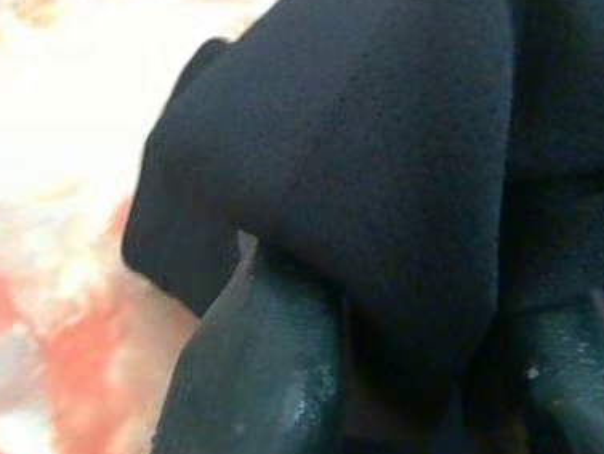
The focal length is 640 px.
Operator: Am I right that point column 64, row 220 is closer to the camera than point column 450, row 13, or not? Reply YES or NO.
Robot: NO
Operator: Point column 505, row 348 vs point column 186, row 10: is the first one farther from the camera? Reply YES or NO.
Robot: NO
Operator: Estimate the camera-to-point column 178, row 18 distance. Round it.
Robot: The depth is 28 centimeters.
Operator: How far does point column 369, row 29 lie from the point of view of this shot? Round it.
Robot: Close to 7 centimeters.
